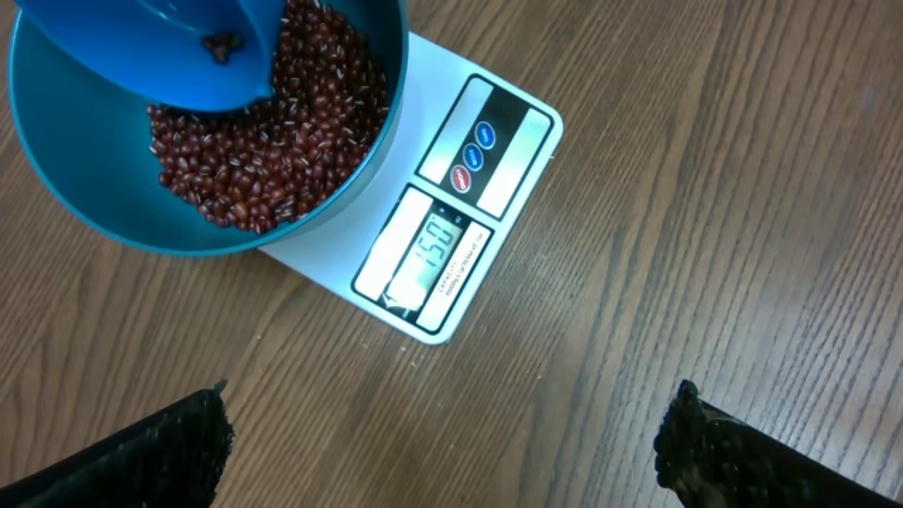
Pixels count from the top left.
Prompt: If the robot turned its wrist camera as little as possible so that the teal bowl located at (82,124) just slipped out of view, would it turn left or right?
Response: right

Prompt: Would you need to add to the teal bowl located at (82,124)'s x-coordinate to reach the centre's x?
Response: yes

